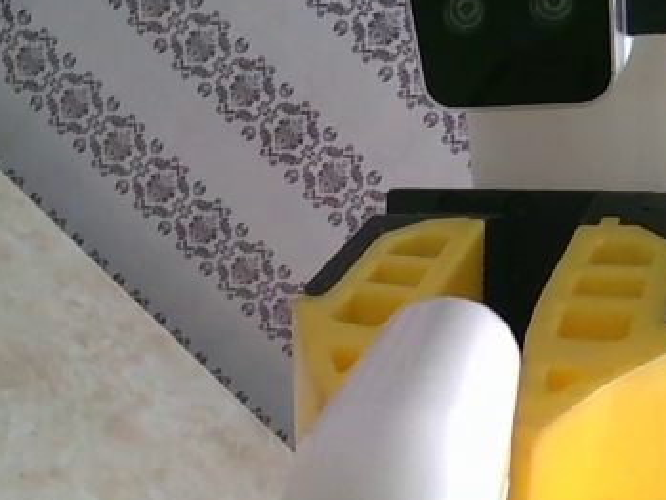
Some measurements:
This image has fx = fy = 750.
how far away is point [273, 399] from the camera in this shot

Approximately 796 millimetres.

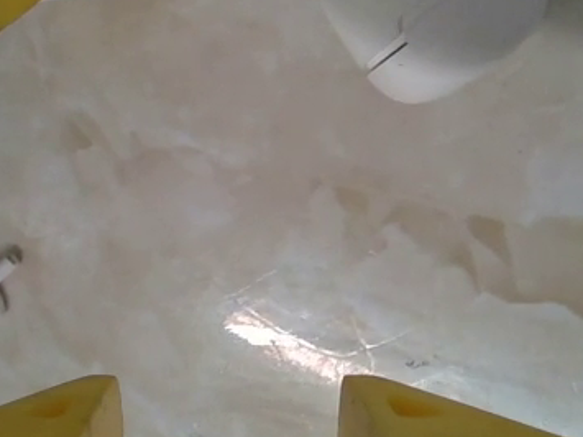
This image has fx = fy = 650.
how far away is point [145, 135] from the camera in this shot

Approximately 203 millimetres.

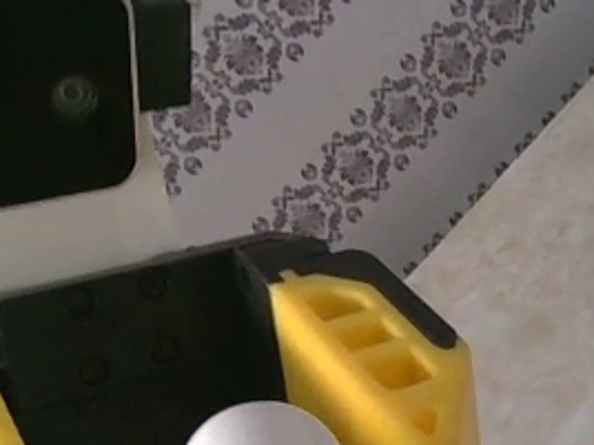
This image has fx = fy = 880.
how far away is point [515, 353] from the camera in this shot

Approximately 557 millimetres.

